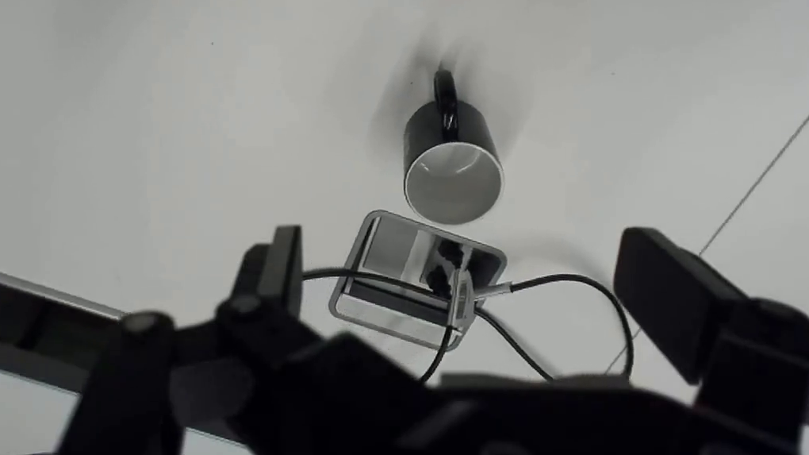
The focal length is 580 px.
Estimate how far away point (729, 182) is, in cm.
55.8
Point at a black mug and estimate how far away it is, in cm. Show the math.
Position in the image: (454, 175)
Edges: (453, 79), (453, 224)
Size in the image = 224 - 79 = 145 px
Actual size: about 12.5 cm
Distance from the camera = focal length * actual size / size in the image = 580 * 12.5 / 145 = 50.0 cm
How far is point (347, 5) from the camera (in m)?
0.52
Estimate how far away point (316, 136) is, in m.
0.58
